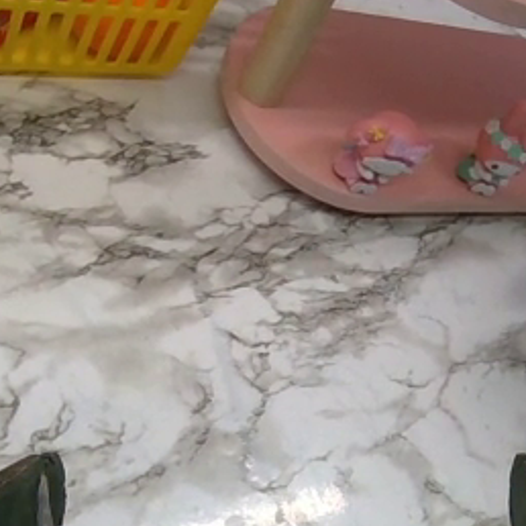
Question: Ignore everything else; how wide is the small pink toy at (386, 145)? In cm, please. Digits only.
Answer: 5.9

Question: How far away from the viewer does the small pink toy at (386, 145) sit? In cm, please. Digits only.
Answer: 49.4

